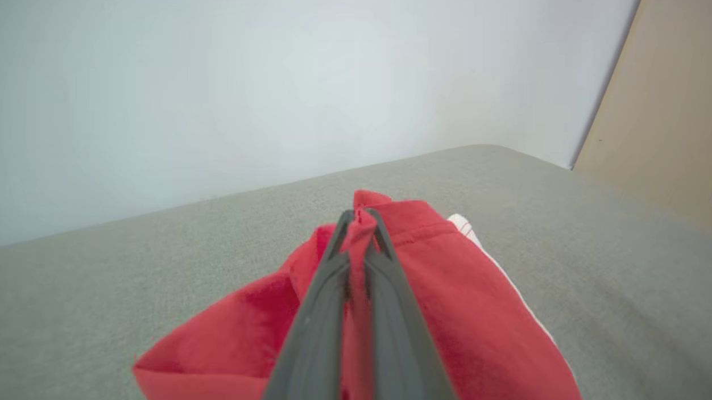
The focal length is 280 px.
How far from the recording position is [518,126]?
2.841 ft

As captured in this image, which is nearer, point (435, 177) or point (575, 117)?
point (435, 177)

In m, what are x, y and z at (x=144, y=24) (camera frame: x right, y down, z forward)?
(-0.306, -0.256, 0.383)

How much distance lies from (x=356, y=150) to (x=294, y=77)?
0.665 feet

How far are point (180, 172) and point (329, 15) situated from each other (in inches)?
15.35

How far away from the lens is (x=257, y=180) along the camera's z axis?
0.555 metres

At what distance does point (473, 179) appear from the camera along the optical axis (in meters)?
0.456

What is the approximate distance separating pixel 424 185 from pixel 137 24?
0.481 metres

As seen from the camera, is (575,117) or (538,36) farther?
(575,117)

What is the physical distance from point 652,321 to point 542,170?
13.82 inches

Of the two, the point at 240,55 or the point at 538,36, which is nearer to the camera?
the point at 240,55

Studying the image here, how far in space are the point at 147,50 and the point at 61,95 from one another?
5.38 inches

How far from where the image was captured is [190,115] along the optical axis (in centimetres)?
45.6

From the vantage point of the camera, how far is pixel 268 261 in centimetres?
25.1

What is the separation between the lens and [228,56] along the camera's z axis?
1.471 feet

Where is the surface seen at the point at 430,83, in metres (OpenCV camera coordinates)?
(0.177, -0.276, 0.653)

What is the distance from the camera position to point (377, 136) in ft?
2.116

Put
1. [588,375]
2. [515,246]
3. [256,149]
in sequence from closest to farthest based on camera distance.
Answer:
[588,375]
[515,246]
[256,149]

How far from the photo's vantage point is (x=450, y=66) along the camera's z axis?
657 mm

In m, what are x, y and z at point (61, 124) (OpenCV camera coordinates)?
(-0.436, -0.113, 0.379)

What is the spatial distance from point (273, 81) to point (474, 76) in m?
0.509

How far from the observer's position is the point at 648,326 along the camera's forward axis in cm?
22.4

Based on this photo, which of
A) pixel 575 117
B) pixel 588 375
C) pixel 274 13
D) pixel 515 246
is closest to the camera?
pixel 588 375
